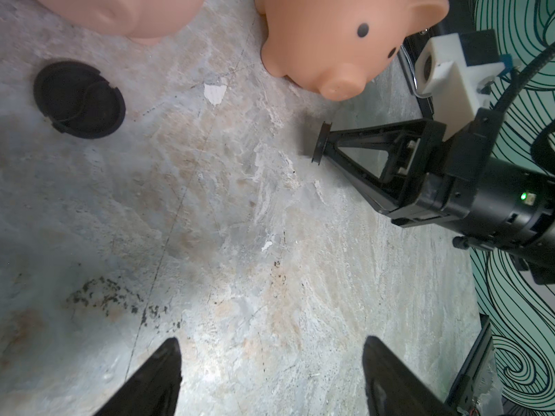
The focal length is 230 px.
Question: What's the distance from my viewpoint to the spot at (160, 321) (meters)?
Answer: 0.132 meters

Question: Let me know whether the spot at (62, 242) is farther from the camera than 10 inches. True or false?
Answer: False

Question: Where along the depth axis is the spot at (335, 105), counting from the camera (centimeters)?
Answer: 26.4 centimeters

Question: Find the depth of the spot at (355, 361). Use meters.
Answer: 0.238 meters

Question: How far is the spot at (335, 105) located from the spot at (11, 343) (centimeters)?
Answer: 29.4 centimeters

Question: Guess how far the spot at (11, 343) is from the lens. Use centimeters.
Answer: 9.6 centimeters

